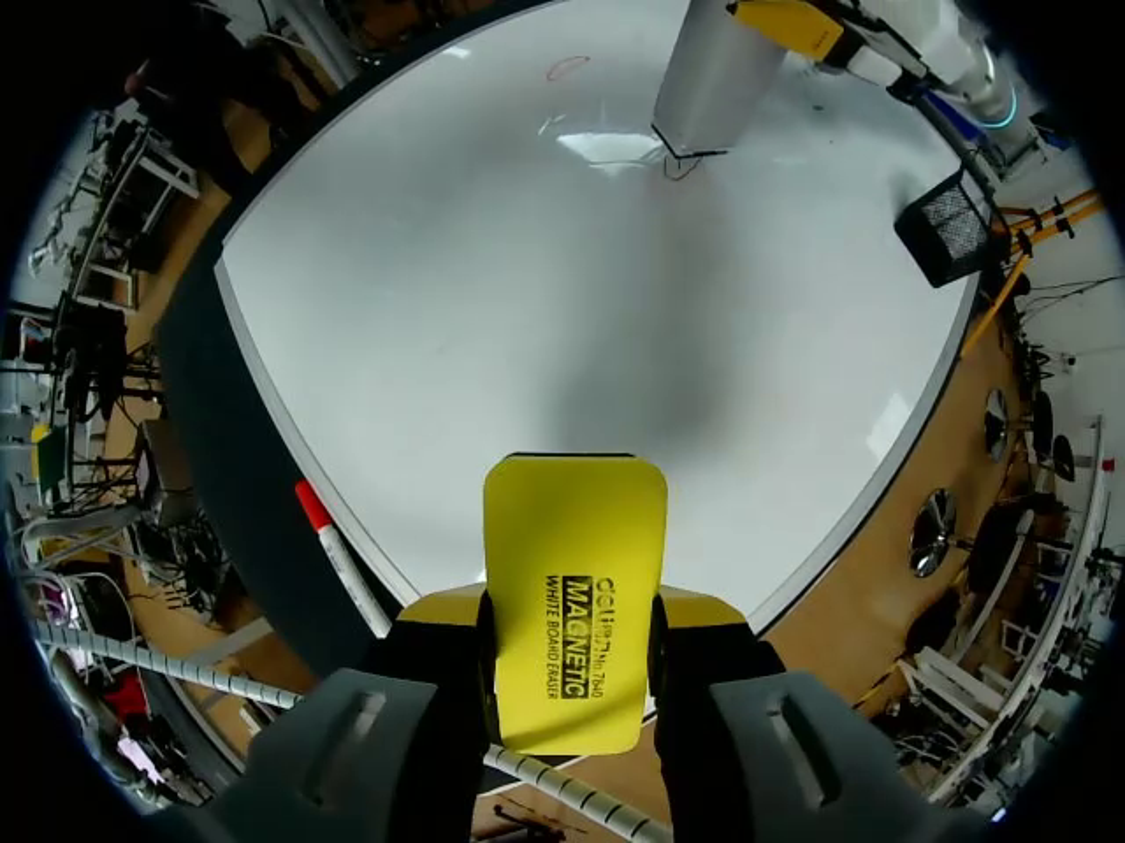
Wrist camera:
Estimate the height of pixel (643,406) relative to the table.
around 0.0 centimeters

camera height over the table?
around 20.7 centimeters

